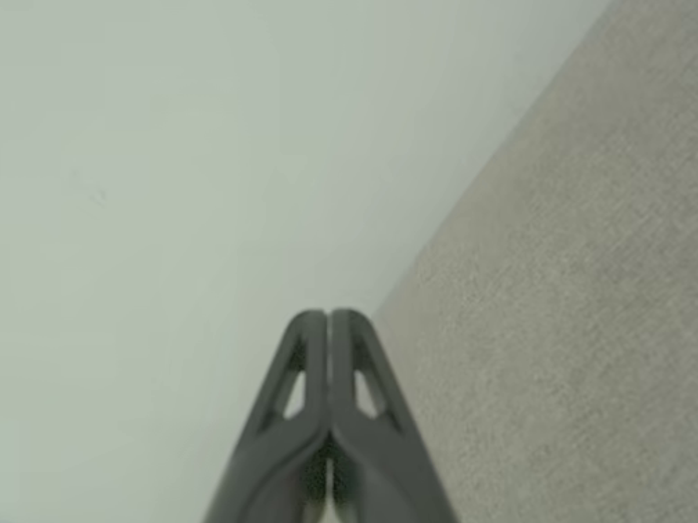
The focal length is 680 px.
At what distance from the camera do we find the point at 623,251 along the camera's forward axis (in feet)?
0.854

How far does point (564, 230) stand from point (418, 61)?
330 mm

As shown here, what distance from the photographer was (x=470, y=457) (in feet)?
0.976

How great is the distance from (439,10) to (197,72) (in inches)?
8.44

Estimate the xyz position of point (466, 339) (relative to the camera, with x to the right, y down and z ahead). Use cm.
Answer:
(6.0, 4.0, 34.7)

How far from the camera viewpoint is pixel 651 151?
272mm

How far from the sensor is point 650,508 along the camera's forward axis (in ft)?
0.658

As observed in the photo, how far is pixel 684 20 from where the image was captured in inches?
11.51

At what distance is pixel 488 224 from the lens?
1.270 feet

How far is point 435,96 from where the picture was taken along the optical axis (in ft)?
1.998

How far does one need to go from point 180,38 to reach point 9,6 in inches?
5.46

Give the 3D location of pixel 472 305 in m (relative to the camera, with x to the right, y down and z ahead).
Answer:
(0.065, 0.023, 0.358)

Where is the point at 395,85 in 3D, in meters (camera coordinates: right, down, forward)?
(0.040, -0.155, 0.604)

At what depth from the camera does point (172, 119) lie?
2.036ft

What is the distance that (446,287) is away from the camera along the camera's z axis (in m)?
0.402
